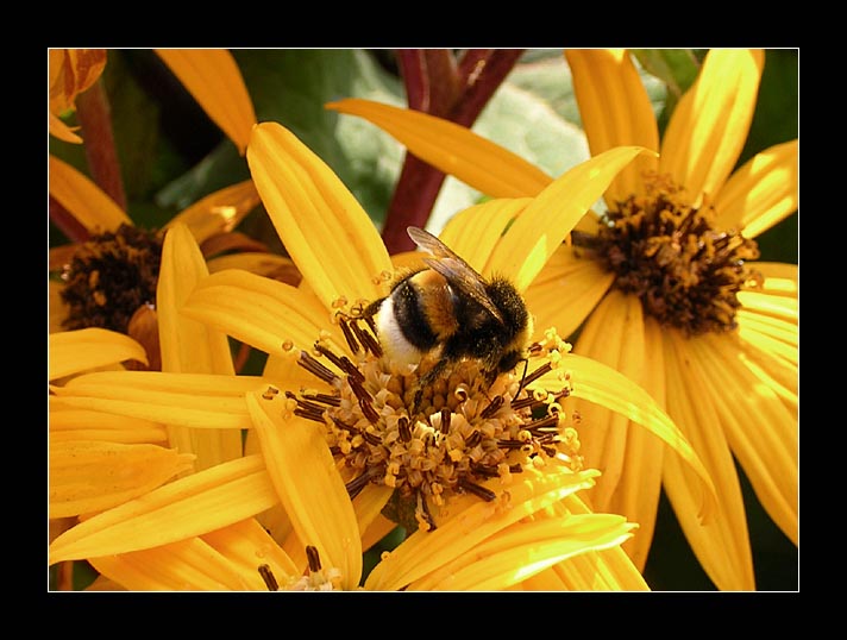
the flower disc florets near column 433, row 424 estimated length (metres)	0.03
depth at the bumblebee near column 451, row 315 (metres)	0.18
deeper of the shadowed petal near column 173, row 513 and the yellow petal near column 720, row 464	yellow petal
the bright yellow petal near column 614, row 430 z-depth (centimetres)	19
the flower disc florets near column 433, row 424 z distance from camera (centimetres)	18
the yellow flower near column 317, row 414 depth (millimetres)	181
